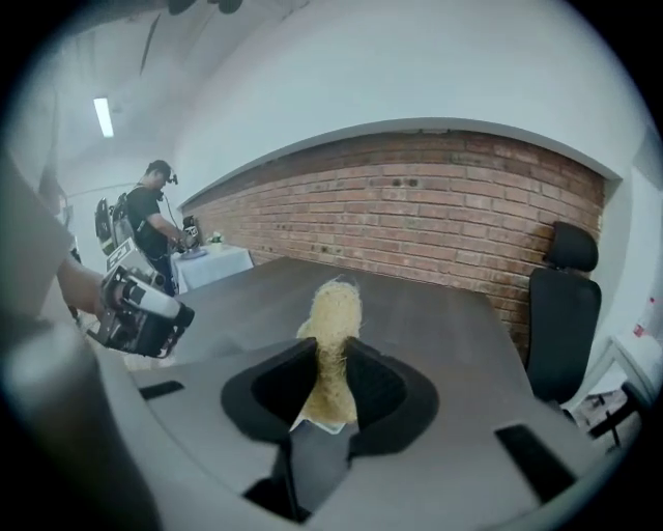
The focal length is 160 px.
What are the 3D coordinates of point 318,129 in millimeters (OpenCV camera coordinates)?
(-53, -623, 593)

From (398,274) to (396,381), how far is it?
73.6cm

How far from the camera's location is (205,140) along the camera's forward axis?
1.200 metres

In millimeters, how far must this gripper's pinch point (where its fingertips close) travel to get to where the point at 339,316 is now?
20

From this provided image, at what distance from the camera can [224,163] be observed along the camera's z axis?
107.0 centimetres

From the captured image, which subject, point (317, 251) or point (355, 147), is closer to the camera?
point (355, 147)

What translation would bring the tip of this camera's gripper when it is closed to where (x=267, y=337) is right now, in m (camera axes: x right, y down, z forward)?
(-0.157, 0.141, 0.268)

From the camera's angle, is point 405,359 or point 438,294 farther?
point 438,294

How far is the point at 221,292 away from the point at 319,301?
653mm

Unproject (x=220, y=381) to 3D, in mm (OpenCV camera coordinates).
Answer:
(-226, 242, 237)

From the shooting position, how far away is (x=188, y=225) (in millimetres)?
2145

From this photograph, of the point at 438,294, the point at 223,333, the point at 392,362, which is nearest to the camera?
the point at 392,362

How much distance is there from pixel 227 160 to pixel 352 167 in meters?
1.101

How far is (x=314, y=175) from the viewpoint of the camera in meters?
0.818

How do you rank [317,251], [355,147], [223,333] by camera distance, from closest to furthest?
[223,333], [355,147], [317,251]

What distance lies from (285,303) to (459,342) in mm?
550

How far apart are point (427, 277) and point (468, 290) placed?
0.204 meters

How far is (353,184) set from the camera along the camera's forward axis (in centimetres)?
72.1

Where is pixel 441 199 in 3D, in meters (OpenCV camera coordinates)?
(0.466, -0.267, 0.545)

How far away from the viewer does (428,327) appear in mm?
396

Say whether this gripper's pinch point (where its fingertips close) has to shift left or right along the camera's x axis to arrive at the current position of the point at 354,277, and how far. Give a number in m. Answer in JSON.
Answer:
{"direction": "right", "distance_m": 0.126}

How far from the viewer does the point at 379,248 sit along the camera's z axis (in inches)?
29.33

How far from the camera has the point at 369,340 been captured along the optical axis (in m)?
0.368

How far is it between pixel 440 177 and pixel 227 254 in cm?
152.1

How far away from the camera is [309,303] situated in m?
0.534

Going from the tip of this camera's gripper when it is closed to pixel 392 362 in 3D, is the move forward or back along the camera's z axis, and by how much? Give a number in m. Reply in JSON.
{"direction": "back", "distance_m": 0.040}

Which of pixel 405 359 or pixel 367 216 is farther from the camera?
pixel 367 216
